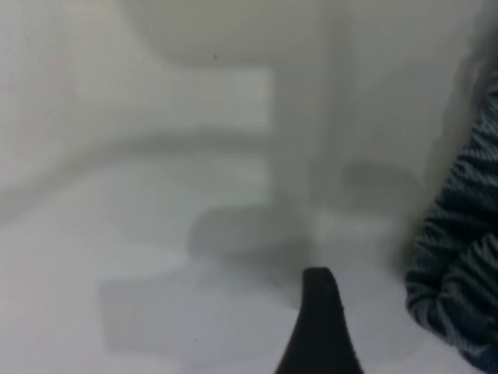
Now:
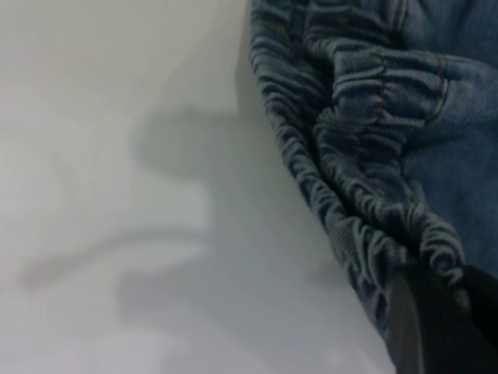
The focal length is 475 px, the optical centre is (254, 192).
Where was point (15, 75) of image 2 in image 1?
out of view
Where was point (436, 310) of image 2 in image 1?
on the gripper
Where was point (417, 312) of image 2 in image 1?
on the gripper
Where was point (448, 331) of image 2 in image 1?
on the gripper
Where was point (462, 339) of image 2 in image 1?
on the gripper
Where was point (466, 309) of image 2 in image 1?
on the gripper
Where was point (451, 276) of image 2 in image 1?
on the gripper
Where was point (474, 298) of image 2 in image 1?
on the gripper
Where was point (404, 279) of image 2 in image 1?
on the gripper
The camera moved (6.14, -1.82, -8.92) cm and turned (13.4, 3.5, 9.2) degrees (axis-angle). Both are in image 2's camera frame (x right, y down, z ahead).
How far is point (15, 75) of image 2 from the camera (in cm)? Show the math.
In image 1: out of view, so can't triangulate
Estimated depth ≈ 28.6 cm
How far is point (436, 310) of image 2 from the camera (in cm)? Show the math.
In image 1: it moves with the camera, so can't triangulate
Estimated depth ≈ 10.1 cm
